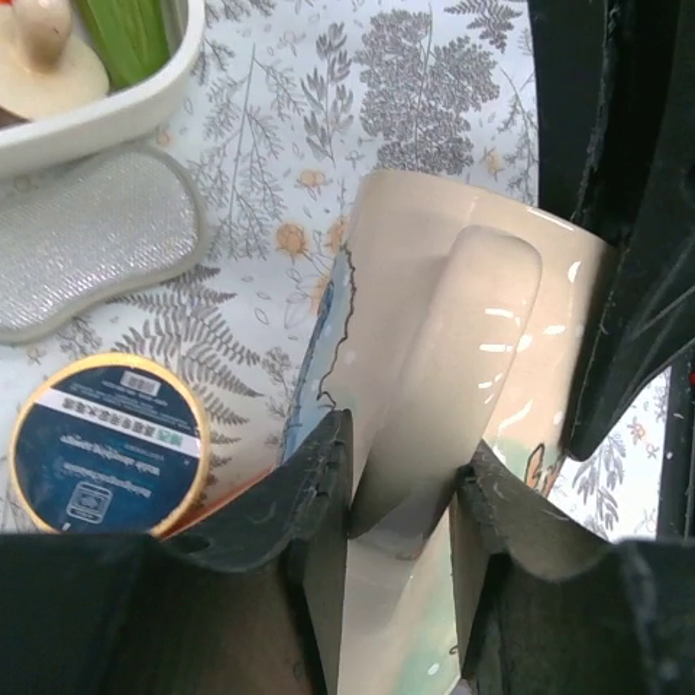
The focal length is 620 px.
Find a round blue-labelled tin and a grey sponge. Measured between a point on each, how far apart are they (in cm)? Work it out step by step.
Round blue-labelled tin: at (102, 442), depth ~ 33.4 cm
Grey sponge: at (70, 251), depth ~ 36.8 cm
Gap across the image ~ 11.5 cm
Depth gap = 36.8 - 33.4 = 3.4 cm
Straight-line distance = sqrt(gap across the image**2 + depth gap**2) = sqrt(11.5**2 + 3.4**2) = 12.0 cm
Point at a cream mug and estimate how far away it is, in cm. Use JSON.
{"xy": [437, 304], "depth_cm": 12.8}
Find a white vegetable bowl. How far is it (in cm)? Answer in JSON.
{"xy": [12, 138], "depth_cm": 31.1}
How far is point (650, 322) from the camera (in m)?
0.16
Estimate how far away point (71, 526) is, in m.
0.33
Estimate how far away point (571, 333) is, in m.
0.16
